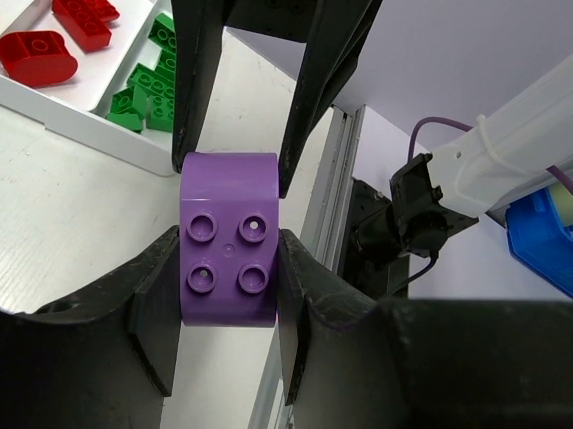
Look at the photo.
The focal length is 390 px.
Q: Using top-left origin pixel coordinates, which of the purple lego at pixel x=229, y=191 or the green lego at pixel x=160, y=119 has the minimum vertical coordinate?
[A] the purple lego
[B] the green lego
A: [B]
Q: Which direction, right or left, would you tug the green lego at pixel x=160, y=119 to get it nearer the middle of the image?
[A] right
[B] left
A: [A]
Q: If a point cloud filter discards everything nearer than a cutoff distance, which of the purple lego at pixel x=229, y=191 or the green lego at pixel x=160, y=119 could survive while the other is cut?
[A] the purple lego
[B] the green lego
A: [B]
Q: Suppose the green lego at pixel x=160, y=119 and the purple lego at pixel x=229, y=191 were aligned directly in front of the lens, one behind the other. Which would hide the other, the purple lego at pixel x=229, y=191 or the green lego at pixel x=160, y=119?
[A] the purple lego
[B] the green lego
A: [A]
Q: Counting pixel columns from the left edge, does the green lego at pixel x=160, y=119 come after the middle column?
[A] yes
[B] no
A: [B]
